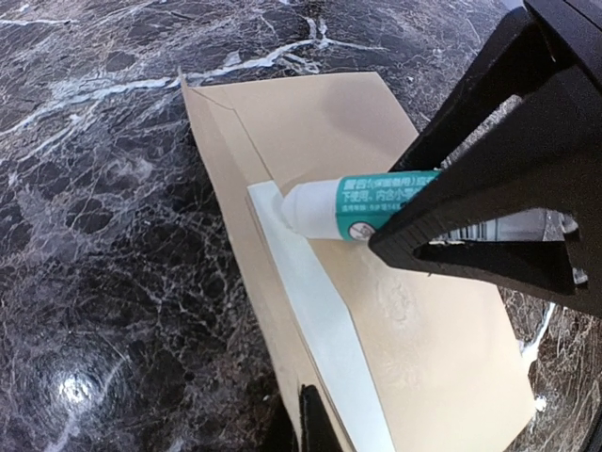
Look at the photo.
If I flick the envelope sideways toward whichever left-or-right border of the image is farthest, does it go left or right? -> left
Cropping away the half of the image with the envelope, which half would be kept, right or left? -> left
